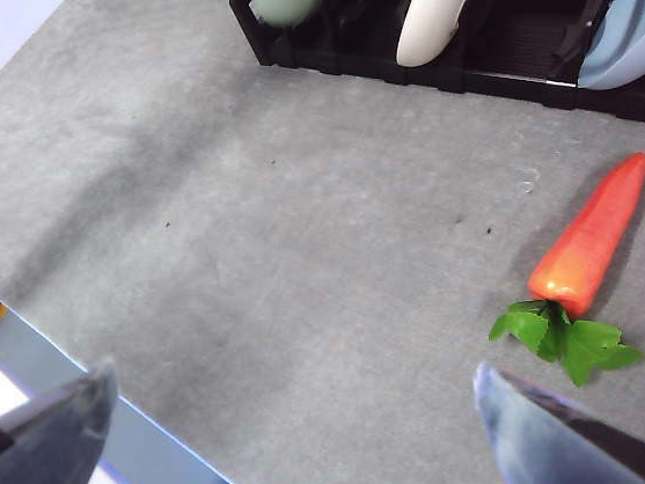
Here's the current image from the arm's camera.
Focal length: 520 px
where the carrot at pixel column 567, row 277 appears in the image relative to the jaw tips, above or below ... above
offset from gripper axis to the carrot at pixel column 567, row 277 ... 16.5 cm to the right, then 4.5 cm down
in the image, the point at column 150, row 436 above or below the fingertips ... below
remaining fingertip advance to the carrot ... 18.6 cm
